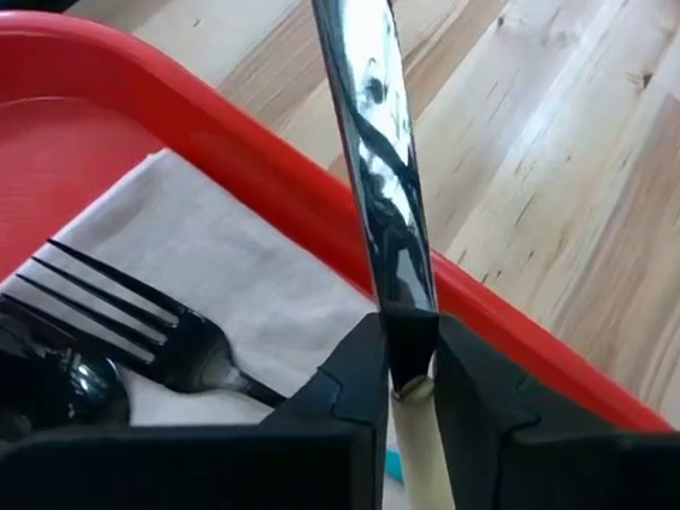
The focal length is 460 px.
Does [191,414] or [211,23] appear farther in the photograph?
[211,23]

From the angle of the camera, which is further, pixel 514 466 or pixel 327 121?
pixel 327 121

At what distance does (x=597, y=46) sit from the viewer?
0.24 m

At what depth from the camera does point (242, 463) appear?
1.38 inches

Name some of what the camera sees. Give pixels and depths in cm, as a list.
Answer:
- white napkin (214, 289): 16.5 cm
- spoon (3, 376): 13.1 cm
- knife (374, 156): 9.1 cm
- fork (196, 352): 15.8 cm
- cream handle (422, 446): 10.0 cm

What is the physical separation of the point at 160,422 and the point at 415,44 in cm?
19.6

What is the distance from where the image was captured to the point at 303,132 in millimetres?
199

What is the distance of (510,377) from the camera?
72 mm

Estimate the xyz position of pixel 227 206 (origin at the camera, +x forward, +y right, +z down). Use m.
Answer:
(0.173, -0.041, -0.018)

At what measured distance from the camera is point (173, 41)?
0.657 feet

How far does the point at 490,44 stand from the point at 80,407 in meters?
0.23

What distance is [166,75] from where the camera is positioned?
16.9 centimetres

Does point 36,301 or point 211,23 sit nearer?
point 36,301

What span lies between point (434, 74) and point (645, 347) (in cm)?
16.0

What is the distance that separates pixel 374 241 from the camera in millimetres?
94

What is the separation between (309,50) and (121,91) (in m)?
0.08

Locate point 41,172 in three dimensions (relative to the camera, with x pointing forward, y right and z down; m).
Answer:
(0.173, -0.107, -0.030)

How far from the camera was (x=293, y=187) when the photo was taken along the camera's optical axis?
17.0cm
